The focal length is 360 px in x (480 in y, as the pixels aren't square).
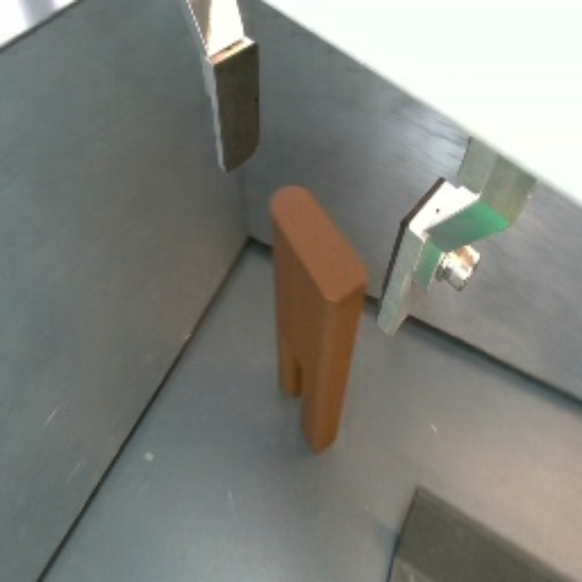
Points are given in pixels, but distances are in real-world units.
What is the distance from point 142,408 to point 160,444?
27 mm

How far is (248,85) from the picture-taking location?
15.5cm

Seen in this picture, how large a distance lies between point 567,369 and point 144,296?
0.35 metres

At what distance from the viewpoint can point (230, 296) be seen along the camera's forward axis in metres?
0.35

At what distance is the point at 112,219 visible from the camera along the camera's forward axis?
28.8cm

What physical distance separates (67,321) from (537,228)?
37.1 cm

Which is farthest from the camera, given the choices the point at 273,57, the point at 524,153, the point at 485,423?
the point at 273,57

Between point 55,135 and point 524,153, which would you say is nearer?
point 524,153

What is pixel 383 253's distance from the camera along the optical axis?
1.084 feet

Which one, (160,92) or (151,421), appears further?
(160,92)

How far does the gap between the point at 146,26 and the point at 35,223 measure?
0.559 feet

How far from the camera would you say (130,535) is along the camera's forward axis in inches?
10.02

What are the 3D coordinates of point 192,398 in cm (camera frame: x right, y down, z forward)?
(-7.8, 6.8, 30.3)

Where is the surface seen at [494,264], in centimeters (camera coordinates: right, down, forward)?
(17.8, -1.8, 29.9)

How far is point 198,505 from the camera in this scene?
0.864ft

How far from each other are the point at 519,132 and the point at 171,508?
10.83 inches

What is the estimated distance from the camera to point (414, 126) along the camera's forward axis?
1.037ft

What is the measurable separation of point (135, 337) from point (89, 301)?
0.04m

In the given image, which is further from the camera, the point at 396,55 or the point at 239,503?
the point at 239,503

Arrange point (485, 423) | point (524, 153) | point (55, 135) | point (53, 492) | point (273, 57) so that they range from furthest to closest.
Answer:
point (273, 57)
point (485, 423)
point (55, 135)
point (53, 492)
point (524, 153)

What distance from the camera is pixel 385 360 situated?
31.7cm

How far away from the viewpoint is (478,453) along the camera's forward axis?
0.28 meters

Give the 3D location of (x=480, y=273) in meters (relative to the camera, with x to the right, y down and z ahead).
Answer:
(0.168, -0.012, 0.303)
